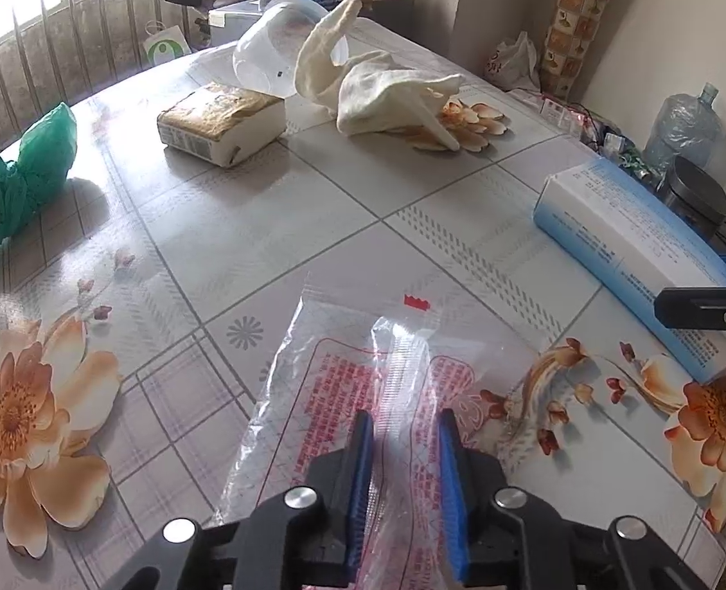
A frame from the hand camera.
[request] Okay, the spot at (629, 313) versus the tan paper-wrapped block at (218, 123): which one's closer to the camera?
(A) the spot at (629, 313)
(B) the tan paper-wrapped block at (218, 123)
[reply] (A) the spot at (629, 313)
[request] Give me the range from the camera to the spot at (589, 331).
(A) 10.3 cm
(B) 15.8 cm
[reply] (B) 15.8 cm
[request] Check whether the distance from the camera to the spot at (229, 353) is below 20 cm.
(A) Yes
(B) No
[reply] (A) Yes
